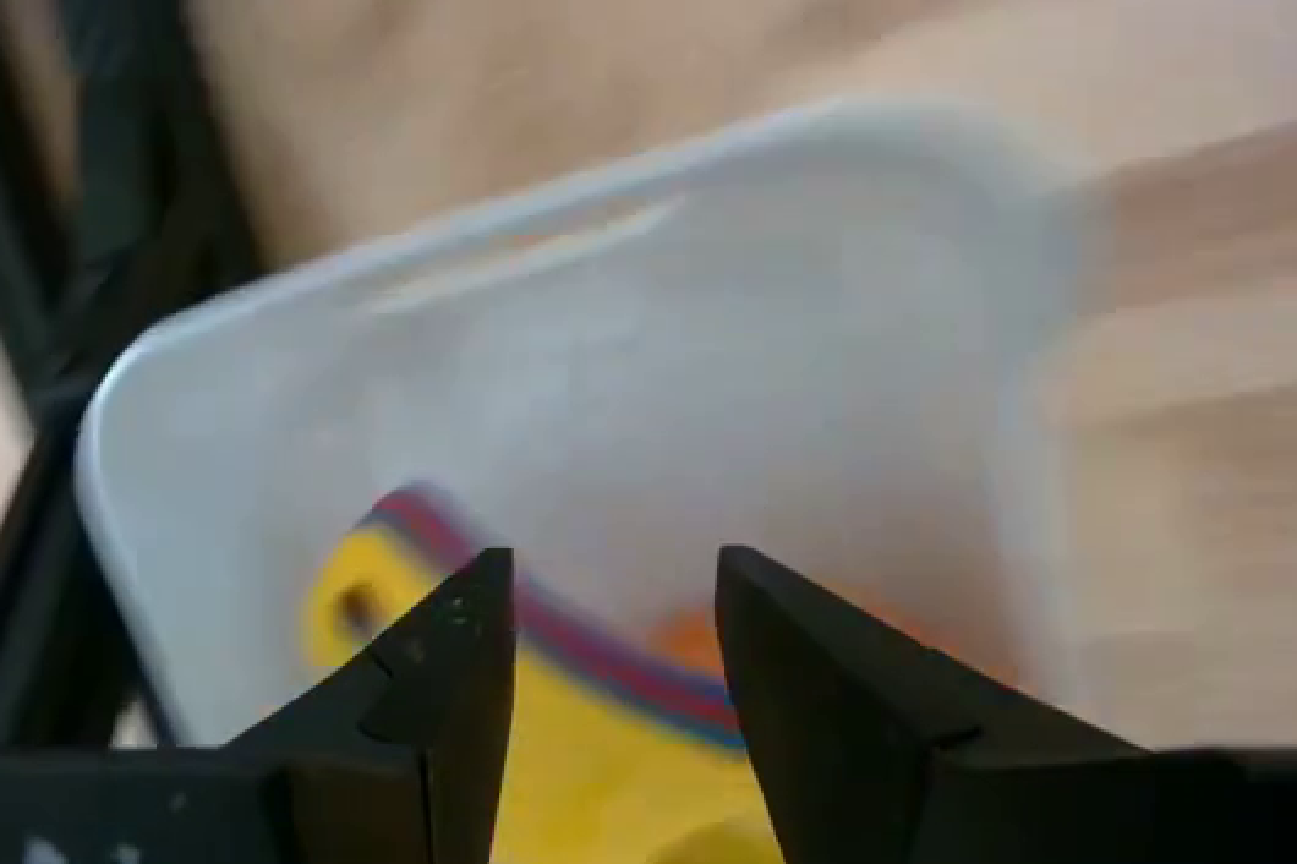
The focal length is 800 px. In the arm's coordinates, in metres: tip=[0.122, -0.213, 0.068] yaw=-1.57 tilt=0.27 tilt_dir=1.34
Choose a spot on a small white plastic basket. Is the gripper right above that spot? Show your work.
Small white plastic basket: at (688, 356)
Spot straight below the gripper: (671, 439)
Offset right in the image ~ 0.003 m
Offset up in the image ~ 0.019 m
Image right, in the arm's axes = (cos(yaw), sin(yaw)) = (cos(-1.57), sin(-1.57)) = (0.001, -1.000)
Image up, in the arm's axes = (-sin(yaw), cos(yaw)) = (1.000, 0.001)
Move = offset right * image right + offset up * image up = 0.003 * (0.001, -1.000) + 0.019 * (1.000, 0.001) = (0.019, -0.003) m
New position = tip + move = (0.122, -0.213) + (0.019, -0.003) = (0.141, -0.216) m
Length of the move = sqrt(0.019**2 + (-0.003)**2) = 0.019 m
Lined up (within 0.02 m)? 0.019 < 0.02, so yes
